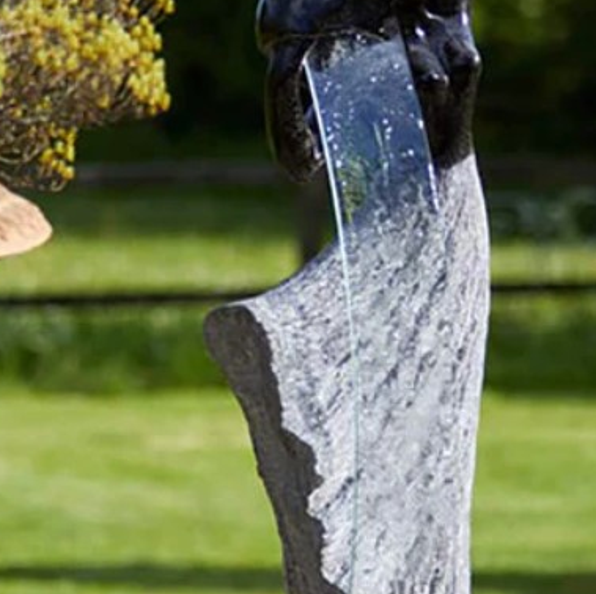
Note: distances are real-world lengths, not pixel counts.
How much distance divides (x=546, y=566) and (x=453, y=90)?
12.4 m

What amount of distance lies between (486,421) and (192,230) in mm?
11586

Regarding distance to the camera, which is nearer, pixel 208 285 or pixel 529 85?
pixel 208 285

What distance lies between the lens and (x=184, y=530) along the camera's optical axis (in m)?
23.3

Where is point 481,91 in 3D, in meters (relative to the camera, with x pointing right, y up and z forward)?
(1.71, 1.91, 43.37)

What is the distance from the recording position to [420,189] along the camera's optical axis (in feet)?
30.9

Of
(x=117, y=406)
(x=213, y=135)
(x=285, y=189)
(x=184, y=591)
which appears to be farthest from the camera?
(x=213, y=135)

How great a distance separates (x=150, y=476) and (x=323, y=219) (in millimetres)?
4496

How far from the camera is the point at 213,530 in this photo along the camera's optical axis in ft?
76.9

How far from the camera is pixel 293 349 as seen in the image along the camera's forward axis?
9186 millimetres

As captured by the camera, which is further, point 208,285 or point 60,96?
point 208,285

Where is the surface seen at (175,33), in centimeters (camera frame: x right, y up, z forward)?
(-120, 258, 4568)

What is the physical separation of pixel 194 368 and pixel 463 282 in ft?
70.1

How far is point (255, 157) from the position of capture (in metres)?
44.1

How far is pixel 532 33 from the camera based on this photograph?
150 feet

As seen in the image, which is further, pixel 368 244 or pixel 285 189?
pixel 285 189

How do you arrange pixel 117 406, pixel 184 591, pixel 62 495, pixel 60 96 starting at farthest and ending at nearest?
pixel 117 406
pixel 62 495
pixel 184 591
pixel 60 96

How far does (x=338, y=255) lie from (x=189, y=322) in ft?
73.7

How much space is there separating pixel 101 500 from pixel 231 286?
9.07 m

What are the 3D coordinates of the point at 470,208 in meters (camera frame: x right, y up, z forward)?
(0.35, 0.18, 9.52)

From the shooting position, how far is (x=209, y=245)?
3802 cm

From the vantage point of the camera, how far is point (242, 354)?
361 inches

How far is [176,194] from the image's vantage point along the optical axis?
42.3m
